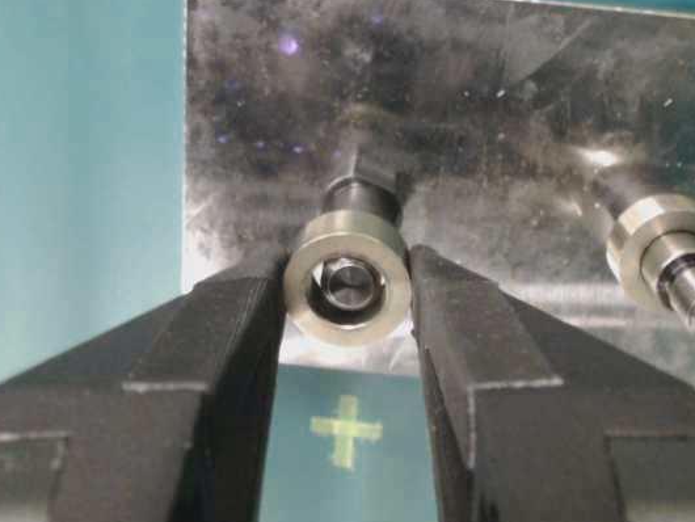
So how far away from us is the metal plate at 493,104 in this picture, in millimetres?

It's about 200 mm away.

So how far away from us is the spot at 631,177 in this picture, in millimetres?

Roughly 205 mm.

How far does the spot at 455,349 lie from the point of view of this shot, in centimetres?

10.7 cm or so.

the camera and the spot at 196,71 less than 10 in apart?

yep

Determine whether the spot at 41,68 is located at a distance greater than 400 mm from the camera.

nope

